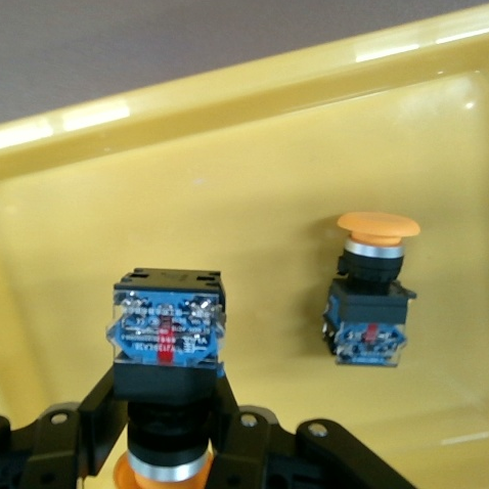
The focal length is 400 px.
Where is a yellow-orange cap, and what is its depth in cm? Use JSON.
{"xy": [371, 228], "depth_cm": 19.3}
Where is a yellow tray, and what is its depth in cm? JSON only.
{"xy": [228, 171], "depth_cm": 21.9}
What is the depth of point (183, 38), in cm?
20.9
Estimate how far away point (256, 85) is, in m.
0.182
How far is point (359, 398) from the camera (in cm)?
24.2
